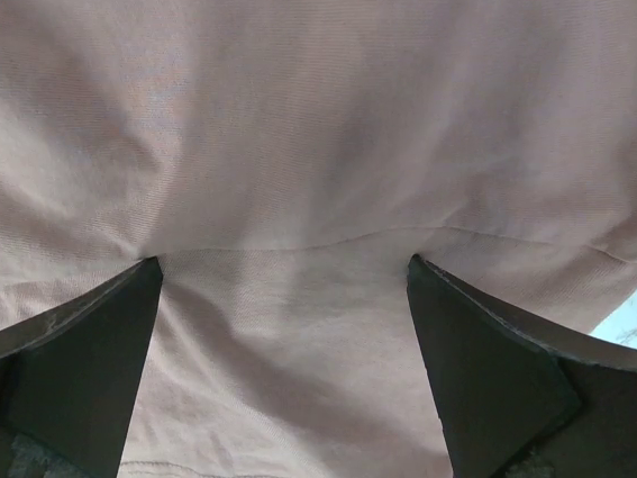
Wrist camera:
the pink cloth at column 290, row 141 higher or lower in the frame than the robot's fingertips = higher
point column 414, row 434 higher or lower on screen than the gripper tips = lower
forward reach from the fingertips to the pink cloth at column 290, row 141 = 1.1 centimeters
